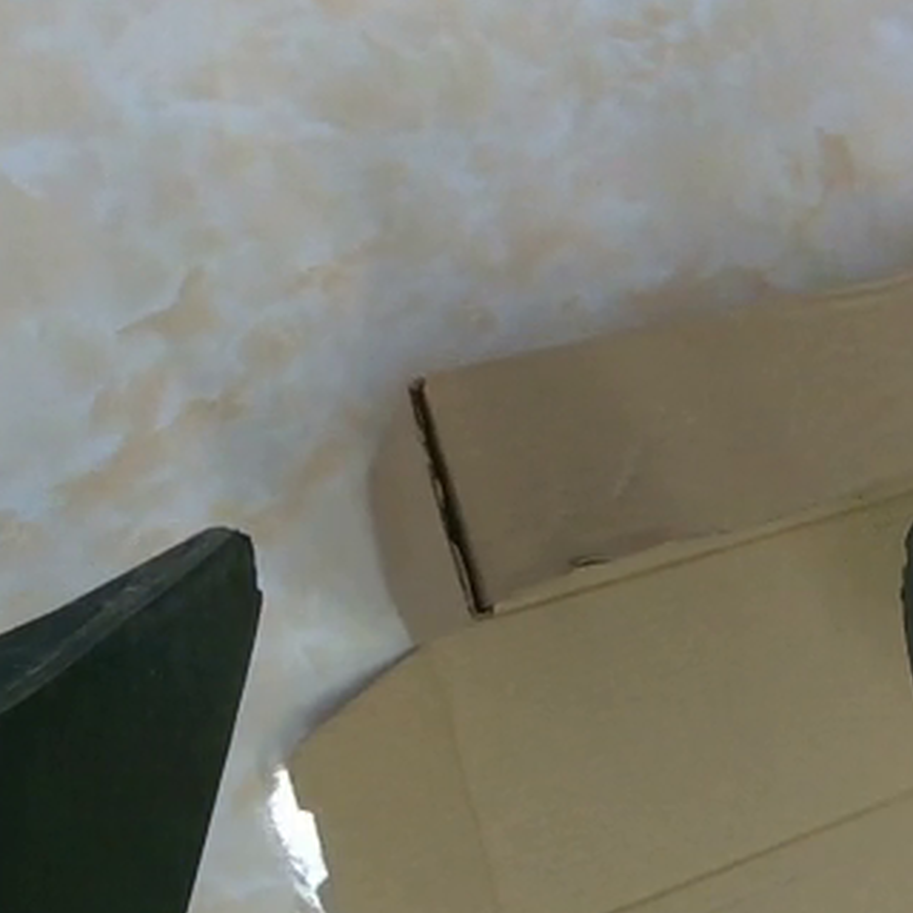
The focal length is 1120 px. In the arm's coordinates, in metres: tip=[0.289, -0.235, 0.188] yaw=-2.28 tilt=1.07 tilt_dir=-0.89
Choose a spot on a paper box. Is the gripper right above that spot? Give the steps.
Paper box: at (637, 771)
Where the gripper would land: (461, 567)
Gap right in the picture: about 0.074 m
Gap up in the picture: about -0.056 m
Picture right, in the arm's axes = (cos(yaw), sin(yaw)) = (cos(-2.28), sin(-2.28)) = (-0.651, -0.759)
Picture up, in the arm's axes = (-sin(yaw), cos(yaw)) = (0.759, -0.651)
Move = gap right * picture right + gap up * picture up = 0.074 * (-0.651, -0.759) + (-0.056) * (0.759, -0.651) = (-0.091, -0.020) m
Goal = tip + move = (0.289, -0.235) + (-0.091, -0.020) = (0.198, -0.255) m
Length of the move = sqrt((-0.091)^2 + (-0.020)^2) = 0.093 m
Lined up (within 0.02 m)? 0.093 >= 0.02, so no
